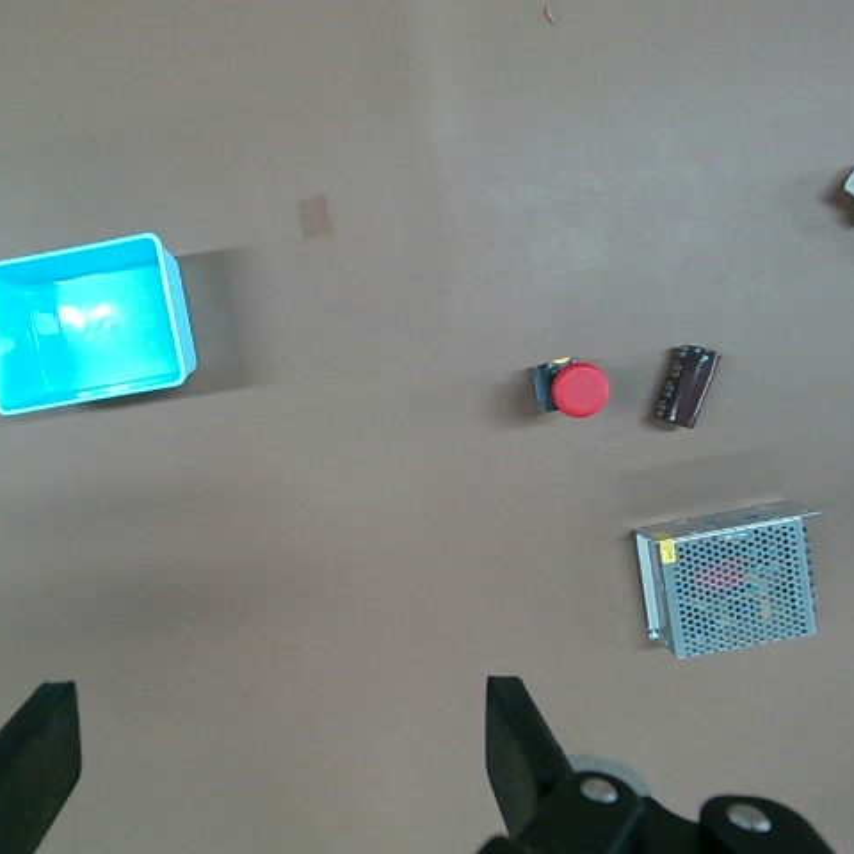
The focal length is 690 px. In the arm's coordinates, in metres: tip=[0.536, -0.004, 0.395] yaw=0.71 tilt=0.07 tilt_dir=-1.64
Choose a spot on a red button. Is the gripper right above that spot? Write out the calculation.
Red button: pixel (579, 383)
Where the gripper would land: (343, 441)
Offset right in the image: about 0.166 m
Offset up in the image: about 0.049 m
Image right, in the arm's axes = (cos(yaw), sin(yaw)) = (cos(0.71), sin(0.71)) = (0.758, 0.652)
Image up, in the arm's axes = (-sin(yaw), cos(yaw)) = (-0.652, 0.758)
Move = offset right * image right + offset up * image up = 0.166 * (0.758, 0.652) + 0.049 * (-0.652, 0.758) = (0.094, 0.145) m
Goal = tip + move = (0.536, -0.004) + (0.094, 0.145) = (0.630, 0.141) m
Distance to move = sqrt(0.094^2 + 0.145^2) = 0.173 m
Lined up (within 0.02 m)? 0.173 >= 0.02, so no
